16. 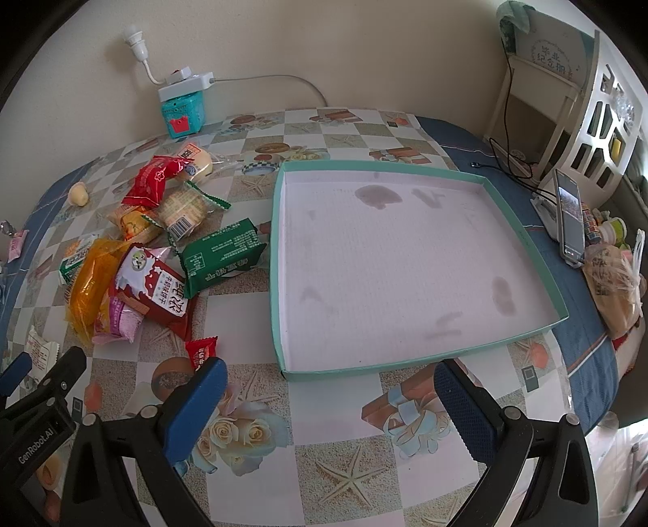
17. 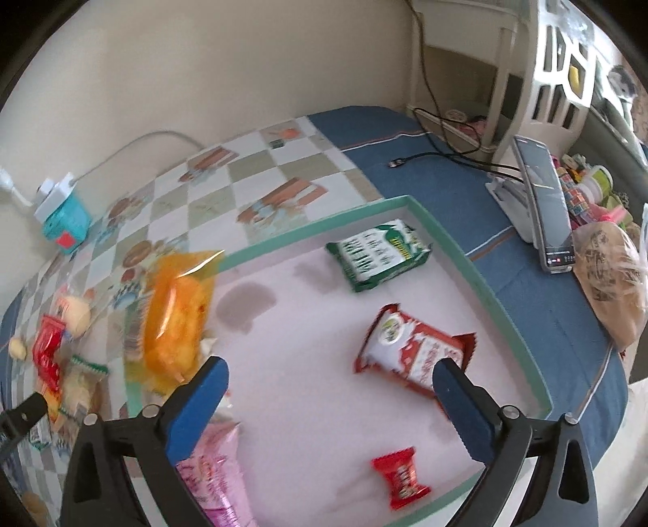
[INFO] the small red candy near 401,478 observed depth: 11.6 centimetres.
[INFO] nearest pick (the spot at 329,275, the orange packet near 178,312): The orange packet near 178,312.
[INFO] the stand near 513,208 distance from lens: 24.5 centimetres.
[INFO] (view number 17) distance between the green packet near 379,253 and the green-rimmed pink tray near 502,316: 11.1 centimetres.
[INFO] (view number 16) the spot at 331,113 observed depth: 42.5 centimetres.
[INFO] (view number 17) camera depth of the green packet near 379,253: 19.0 centimetres.
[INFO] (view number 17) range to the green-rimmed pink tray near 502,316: 15.5 centimetres.
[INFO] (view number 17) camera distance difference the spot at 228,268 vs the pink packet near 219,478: 9.6 centimetres.
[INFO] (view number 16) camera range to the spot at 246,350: 17.7 centimetres.
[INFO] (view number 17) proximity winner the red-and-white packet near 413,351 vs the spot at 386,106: The red-and-white packet near 413,351.
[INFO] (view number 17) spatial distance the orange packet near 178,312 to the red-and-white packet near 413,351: 15.6 centimetres.
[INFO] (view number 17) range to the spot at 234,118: 34.9 centimetres.
